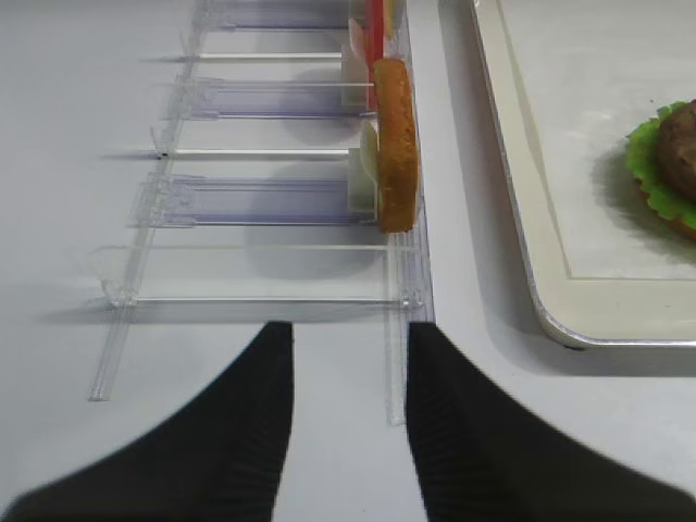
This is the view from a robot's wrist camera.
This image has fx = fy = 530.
| camera proximity the orange-brown round located at (x=397, y=143) vs pixel (x=660, y=299) | the orange-brown round located at (x=397, y=143) |
| depth of pixel (x=491, y=388) | 8.8 cm |
| additional distance pixel (x=422, y=128) beyond pixel (x=165, y=412) | 11.6 cm |
| pixel (x=454, y=194) z-depth | 36.2 cm |
| farthest of pixel (x=421, y=95) and pixel (x=373, y=372) | pixel (x=421, y=95) |
| Euclidean distance the orange-brown round located at (x=397, y=143) to pixel (x=422, y=128) | 14.1 cm |
